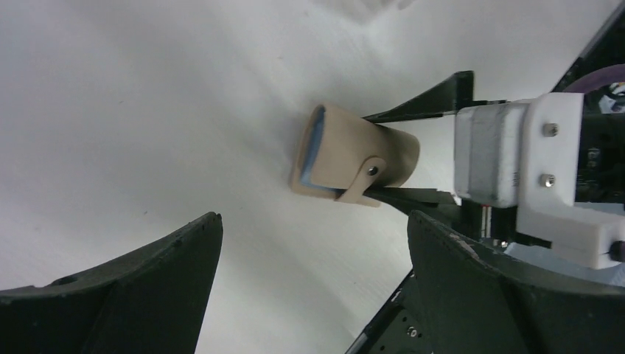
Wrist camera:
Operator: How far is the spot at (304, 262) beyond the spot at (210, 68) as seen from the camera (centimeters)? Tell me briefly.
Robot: That's about 6.6 centimeters.
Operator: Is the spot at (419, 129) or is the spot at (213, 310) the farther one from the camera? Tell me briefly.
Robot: The spot at (419, 129) is deeper.
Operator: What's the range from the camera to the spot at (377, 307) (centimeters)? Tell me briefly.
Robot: The depth is 35.3 centimeters.
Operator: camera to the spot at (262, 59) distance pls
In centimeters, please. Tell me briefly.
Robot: 24.9 centimeters, roughly.
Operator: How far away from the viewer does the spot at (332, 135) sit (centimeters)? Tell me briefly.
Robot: Roughly 24.4 centimeters.
